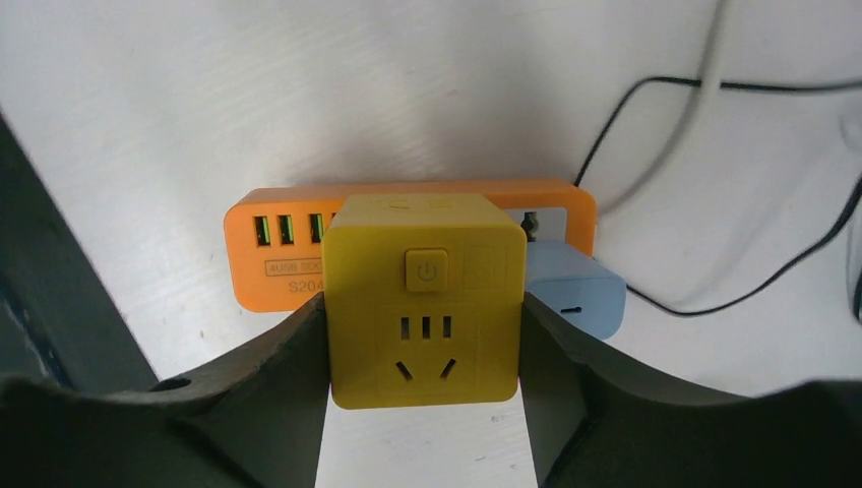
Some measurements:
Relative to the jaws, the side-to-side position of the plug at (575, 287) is 2.0 inches right.
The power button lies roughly 1.2 inches from the fingertips.
